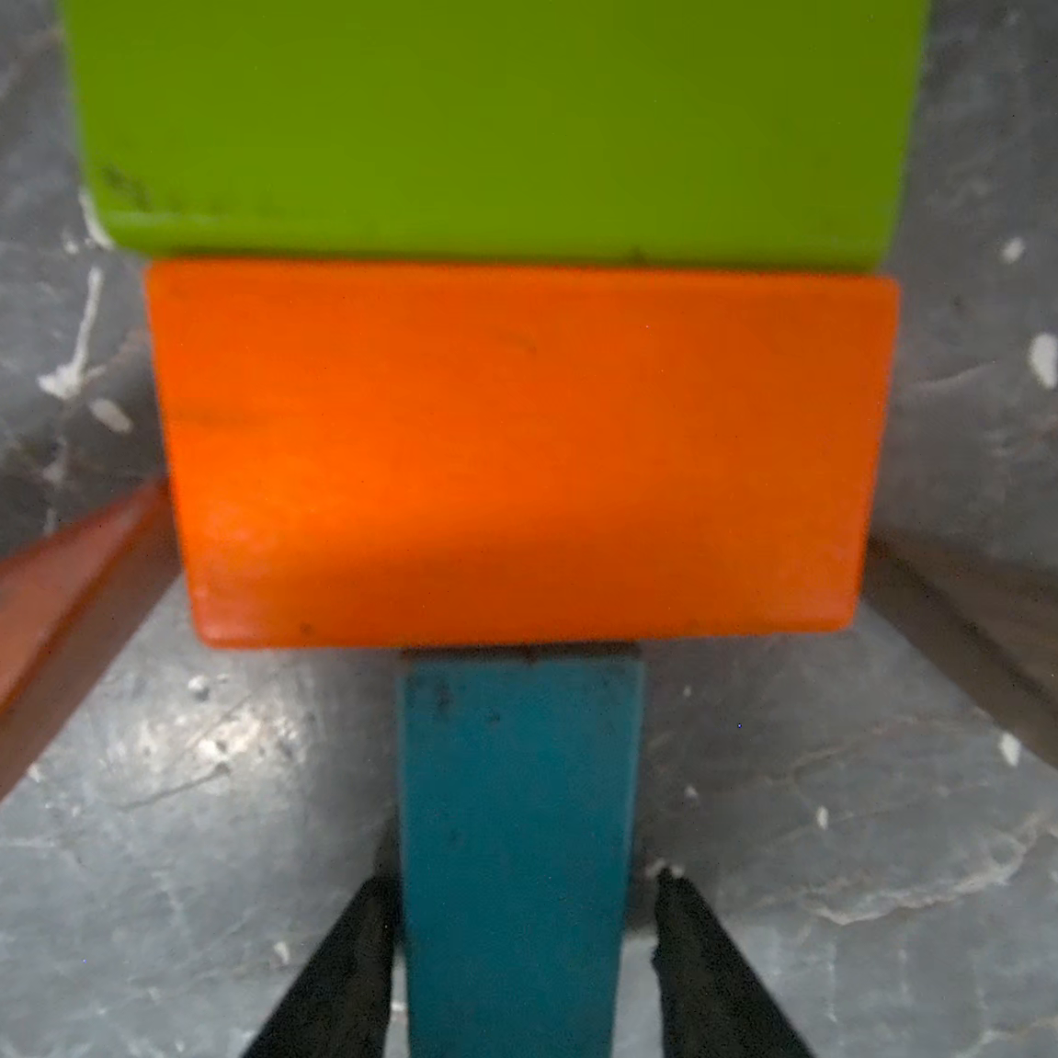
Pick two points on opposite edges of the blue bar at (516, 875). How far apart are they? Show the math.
Actual size ≈ 2.9 cm
Edges: (399, 875), (630, 875)
Apparent size = 630 - 399 = 231 px
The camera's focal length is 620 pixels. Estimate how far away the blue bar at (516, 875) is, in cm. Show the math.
Distance from the camera = focal length × actual size / apparent size = 620 × 2.9 / 231 = 7.8 cm
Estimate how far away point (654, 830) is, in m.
0.097
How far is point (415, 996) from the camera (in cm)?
8.0
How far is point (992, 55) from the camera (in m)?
0.074
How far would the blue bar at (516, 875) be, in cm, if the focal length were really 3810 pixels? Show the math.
Distance from the camera = focal length × actual size / apparent size = 3810 × 2.9 / 231 = 47.8 cm
